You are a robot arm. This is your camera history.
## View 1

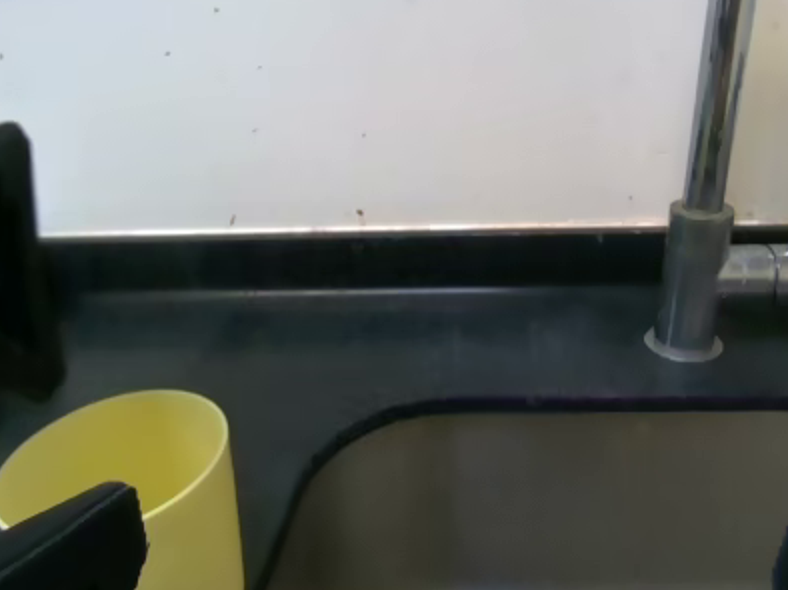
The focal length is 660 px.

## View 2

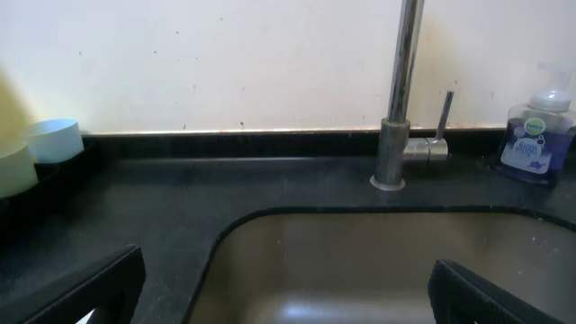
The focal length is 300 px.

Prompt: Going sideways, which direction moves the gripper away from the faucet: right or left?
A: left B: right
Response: A

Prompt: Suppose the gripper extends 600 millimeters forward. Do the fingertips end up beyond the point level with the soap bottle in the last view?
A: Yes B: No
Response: A

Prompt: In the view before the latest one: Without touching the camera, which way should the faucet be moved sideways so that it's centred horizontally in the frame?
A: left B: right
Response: A

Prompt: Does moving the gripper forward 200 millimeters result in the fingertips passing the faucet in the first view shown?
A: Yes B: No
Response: B

